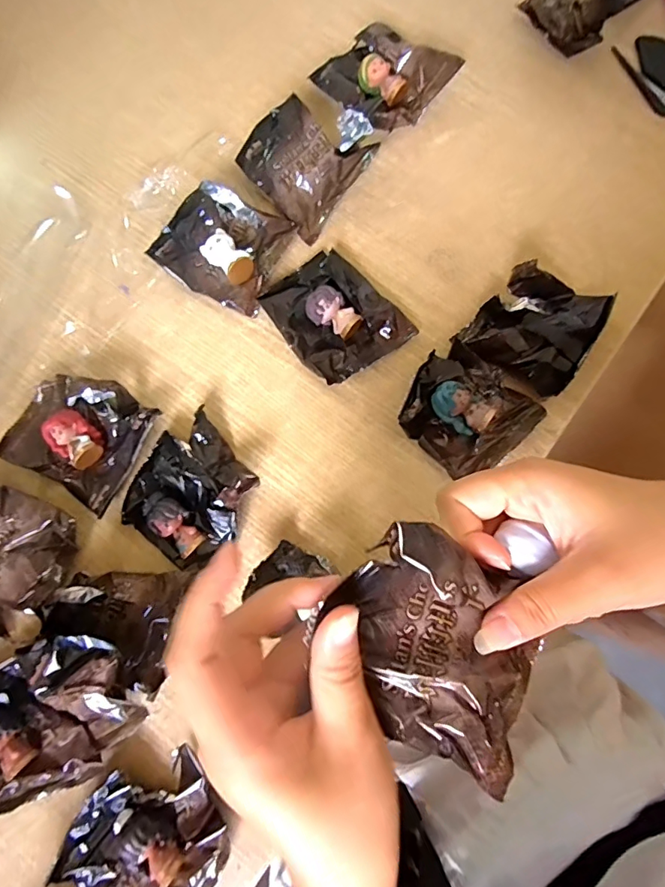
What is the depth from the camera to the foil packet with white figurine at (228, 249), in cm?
35.5
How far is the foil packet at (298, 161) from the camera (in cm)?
36.3
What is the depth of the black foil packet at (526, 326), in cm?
33.5
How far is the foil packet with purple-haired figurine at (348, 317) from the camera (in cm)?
34.5
